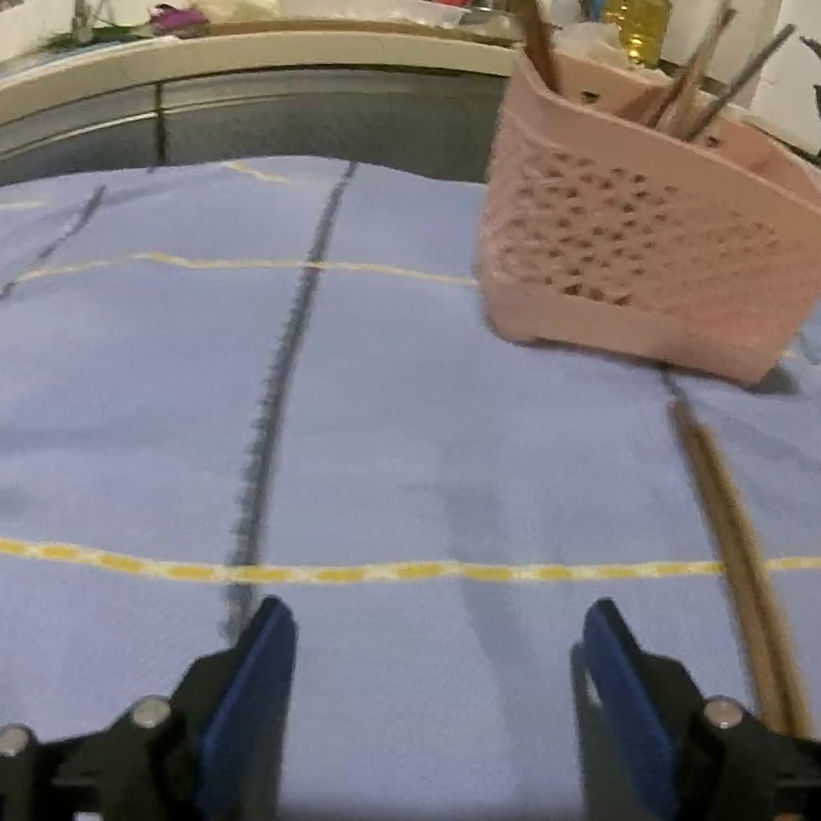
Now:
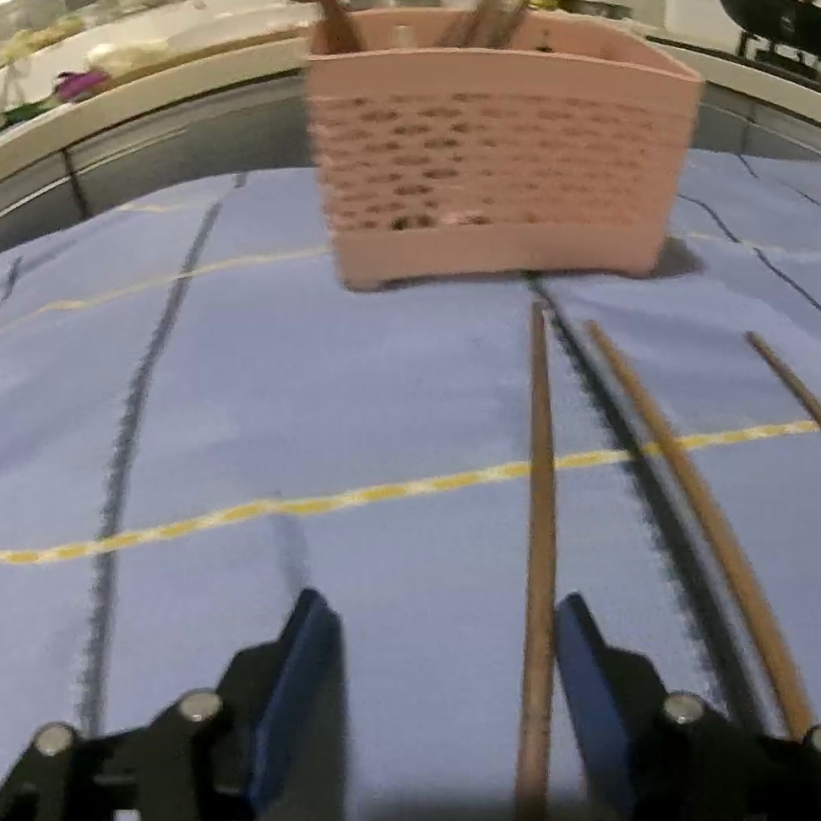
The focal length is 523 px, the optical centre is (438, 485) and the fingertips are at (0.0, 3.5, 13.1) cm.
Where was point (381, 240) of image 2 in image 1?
[547, 299]
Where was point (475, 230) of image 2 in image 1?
[629, 312]
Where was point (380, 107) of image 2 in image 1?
[598, 172]
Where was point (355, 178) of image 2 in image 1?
[547, 232]
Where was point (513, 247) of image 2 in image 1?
[656, 338]
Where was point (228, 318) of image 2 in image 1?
[374, 333]
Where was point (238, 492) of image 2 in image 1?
[404, 542]
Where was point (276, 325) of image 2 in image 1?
[429, 357]
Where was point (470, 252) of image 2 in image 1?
[618, 332]
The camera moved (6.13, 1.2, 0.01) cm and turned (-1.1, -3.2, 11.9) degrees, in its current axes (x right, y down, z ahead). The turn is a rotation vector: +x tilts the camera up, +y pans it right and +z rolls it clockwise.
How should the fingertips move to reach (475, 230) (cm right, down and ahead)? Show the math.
Match in image 1: (629, 312)
Lens distortion: too large to triangulate
Depth by eye ≈ 19.8 cm
Right of the camera ≈ 1.5 cm
Down from the camera ≈ -10.6 cm
From the fingertips = (right, down, depth) - fingertips = (1.5, -10.6, 19.8) - (0.0, 3.5, 13.1) = (1.5, -14.1, 6.7) cm
If I closed now, would that point be between the fingertips? no
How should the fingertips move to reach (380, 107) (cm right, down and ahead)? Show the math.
Match in image 1: (598, 172)
Lens distortion: too large to triangulate
Depth by eye ≈ 14.9 cm
Right of the camera ≈ -2.1 cm
Down from the camera ≈ -13.4 cm
From the fingertips = (right, down, depth) - fingertips = (-2.1, -13.4, 14.9) - (0.0, 3.5, 13.1) = (-2.1, -16.9, 1.8) cm
If I closed now, would that point be between the fingertips? no
